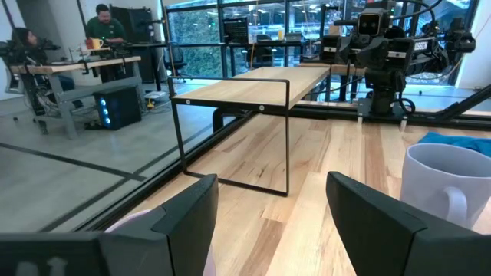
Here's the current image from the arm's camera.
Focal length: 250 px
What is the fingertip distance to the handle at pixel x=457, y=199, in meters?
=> 0.239m
